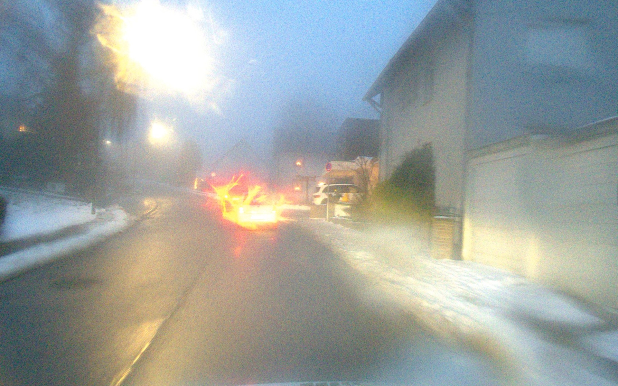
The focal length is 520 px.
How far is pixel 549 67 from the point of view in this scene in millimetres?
14537

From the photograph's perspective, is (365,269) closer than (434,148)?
Yes

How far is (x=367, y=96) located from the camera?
26.5 meters

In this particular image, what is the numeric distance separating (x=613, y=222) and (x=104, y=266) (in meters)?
8.70

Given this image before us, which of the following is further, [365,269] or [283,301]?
[365,269]

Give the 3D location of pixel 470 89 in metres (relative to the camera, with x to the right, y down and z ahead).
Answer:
(4.34, -2.65, 14.46)

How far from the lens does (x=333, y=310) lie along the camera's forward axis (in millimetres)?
6927

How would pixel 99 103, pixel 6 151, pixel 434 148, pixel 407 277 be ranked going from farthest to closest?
pixel 6 151, pixel 99 103, pixel 434 148, pixel 407 277

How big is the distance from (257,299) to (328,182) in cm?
1726

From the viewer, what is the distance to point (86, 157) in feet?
101

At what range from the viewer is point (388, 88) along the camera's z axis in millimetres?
26021

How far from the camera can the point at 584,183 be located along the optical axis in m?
7.54

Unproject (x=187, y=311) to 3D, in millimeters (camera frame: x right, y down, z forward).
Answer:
(-1634, 1503, 6723)

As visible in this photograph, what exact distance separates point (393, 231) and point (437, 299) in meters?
8.13

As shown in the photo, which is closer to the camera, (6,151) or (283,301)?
(283,301)

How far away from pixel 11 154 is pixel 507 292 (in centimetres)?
5029

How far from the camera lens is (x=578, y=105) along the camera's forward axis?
14.4m

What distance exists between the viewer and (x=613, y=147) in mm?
6985

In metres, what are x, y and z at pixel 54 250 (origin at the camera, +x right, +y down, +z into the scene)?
(-5.60, 1.24, 11.21)

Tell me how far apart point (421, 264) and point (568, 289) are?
11.5 ft

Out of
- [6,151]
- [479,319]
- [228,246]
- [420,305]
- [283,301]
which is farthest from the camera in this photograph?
[6,151]

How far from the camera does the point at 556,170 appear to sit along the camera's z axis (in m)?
8.29

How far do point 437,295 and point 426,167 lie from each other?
7.36m
